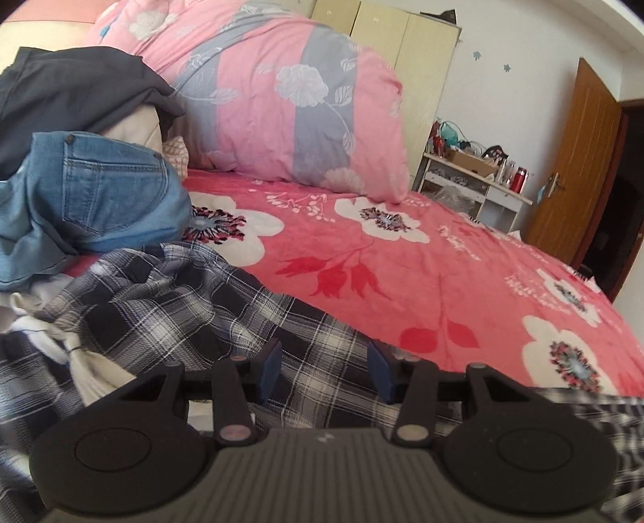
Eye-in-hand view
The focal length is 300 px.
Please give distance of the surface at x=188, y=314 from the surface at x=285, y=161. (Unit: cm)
Close to 51.3 centimetres.
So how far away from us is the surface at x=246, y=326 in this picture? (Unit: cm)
Around 23.2 centimetres.
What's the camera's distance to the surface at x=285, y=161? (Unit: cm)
Roughly 64.1 centimetres.
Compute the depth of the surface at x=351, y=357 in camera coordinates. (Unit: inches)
Approximately 9.3 inches.
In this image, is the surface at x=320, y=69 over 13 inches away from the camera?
yes
